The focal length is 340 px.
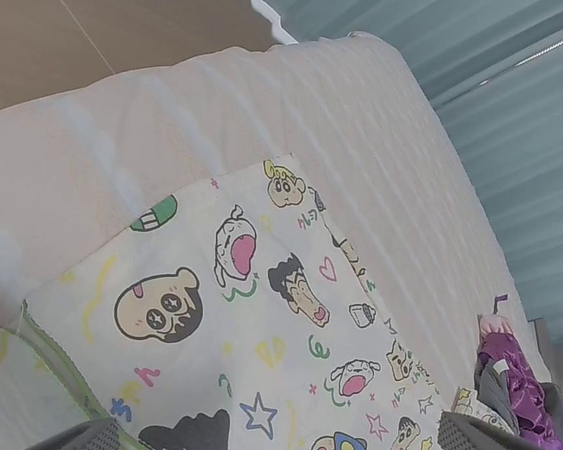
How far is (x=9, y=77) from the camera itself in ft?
1.796

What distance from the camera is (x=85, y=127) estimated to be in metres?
0.183

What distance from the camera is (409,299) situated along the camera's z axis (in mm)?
394

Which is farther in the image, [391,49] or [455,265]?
[391,49]

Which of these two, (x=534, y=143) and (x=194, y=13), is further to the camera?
(x=534, y=143)

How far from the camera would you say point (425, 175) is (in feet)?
2.210

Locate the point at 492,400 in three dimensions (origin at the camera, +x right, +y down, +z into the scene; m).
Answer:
(0.329, 0.265, 0.436)

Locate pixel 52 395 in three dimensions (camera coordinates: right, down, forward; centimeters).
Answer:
(-9.1, 6.6, 10.9)

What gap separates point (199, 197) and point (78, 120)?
0.088 m

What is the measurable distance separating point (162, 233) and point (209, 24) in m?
1.228

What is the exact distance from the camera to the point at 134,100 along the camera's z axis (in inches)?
8.65

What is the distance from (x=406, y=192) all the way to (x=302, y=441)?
43.4cm

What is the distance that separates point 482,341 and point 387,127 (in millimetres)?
447

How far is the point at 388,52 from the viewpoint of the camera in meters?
0.958

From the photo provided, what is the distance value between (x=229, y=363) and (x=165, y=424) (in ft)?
0.183

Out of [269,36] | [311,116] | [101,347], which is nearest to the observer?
[101,347]

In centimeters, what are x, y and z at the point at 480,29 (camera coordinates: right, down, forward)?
(79.2, -79.9, 116.4)

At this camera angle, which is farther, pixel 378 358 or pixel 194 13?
pixel 194 13

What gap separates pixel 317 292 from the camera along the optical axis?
0.882ft

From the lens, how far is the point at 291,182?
0.297 metres

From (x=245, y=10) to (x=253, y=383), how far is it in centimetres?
161.9

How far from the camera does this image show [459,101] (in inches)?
51.85

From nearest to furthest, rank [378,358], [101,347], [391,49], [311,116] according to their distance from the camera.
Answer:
[101,347] < [378,358] < [311,116] < [391,49]
